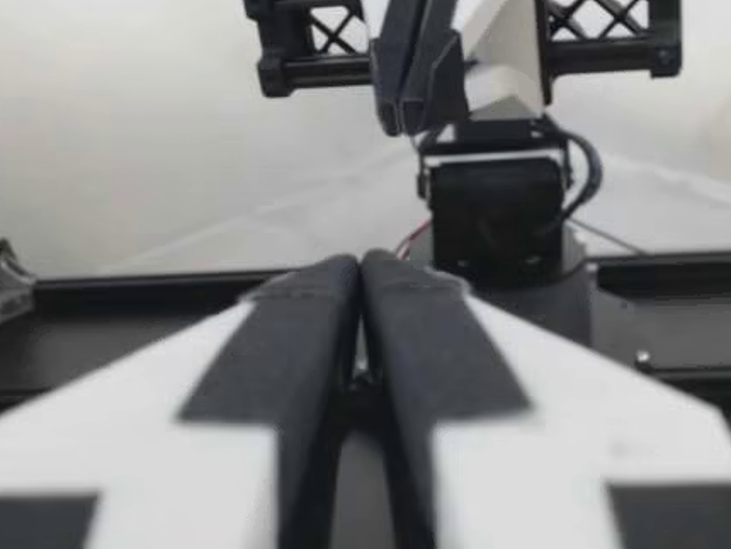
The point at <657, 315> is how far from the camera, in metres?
0.733m
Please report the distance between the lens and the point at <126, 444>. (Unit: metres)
0.068m
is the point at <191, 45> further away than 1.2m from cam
no
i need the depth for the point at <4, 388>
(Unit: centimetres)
69.0cm
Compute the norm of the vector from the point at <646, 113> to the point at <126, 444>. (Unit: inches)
31.0in
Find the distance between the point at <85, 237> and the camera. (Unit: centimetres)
83.6cm
